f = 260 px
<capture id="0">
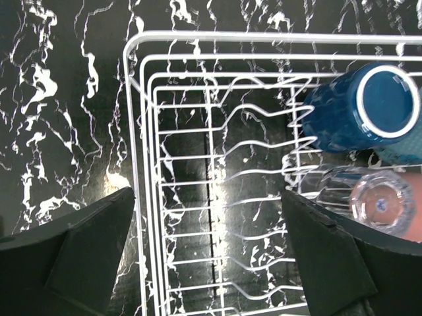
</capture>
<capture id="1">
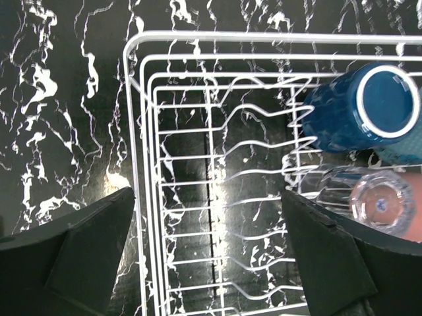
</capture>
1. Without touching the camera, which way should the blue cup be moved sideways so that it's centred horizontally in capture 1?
Left.
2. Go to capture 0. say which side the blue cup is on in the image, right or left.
Right.
